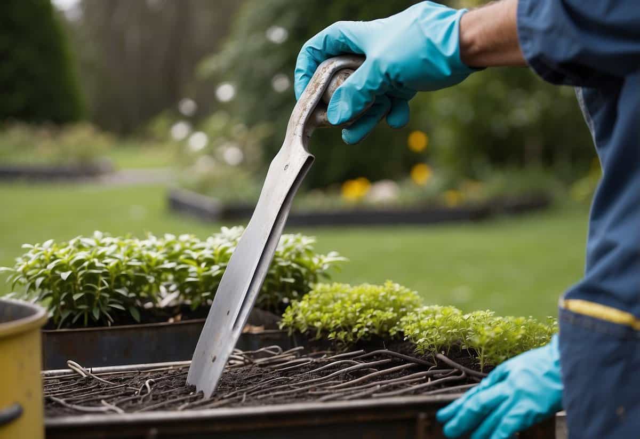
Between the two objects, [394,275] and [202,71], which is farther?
[202,71]

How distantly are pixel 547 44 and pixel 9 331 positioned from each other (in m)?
1.04

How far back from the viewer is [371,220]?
9000 mm

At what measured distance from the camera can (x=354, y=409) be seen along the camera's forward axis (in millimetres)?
1371

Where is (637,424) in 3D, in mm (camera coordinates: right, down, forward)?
(541, 349, 1233)

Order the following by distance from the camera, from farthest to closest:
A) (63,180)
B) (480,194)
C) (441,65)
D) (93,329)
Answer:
(63,180) → (480,194) → (93,329) → (441,65)

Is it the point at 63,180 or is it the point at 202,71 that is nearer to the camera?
the point at 202,71

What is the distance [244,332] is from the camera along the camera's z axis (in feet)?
7.17

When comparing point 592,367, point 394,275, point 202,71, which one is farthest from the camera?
point 202,71

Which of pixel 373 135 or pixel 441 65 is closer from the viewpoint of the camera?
pixel 441 65

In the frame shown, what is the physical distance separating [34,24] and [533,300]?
15.6 metres

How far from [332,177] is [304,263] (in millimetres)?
8496

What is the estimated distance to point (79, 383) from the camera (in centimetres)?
173

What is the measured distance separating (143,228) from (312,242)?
607cm

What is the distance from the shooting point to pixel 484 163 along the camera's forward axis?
1072 centimetres

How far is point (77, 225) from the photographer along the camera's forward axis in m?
8.34

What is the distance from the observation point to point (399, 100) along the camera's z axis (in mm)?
1874

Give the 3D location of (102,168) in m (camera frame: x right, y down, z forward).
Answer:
(-4.59, -1.07, 15.28)

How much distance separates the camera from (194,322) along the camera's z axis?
7.13 feet

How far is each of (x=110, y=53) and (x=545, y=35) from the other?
28238 mm

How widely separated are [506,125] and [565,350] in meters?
9.43

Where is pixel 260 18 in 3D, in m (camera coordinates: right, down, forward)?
(-0.89, -3.00, 10.81)

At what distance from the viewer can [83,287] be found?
87.2 inches
